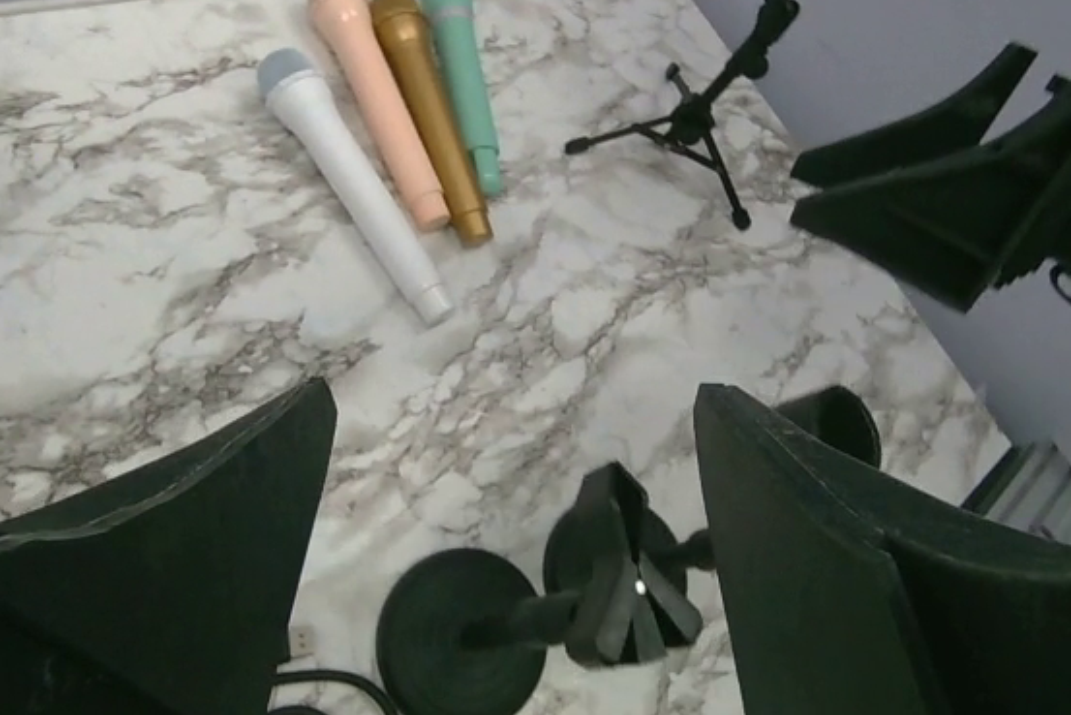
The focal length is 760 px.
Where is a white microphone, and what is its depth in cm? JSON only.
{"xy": [295, 88], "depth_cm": 55.0}
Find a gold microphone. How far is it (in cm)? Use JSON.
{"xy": [401, 28], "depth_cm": 62.2}
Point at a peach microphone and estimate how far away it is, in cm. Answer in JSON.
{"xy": [341, 20], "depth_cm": 60.4}
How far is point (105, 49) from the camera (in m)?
0.545
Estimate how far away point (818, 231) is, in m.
0.328
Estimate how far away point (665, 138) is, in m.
0.743
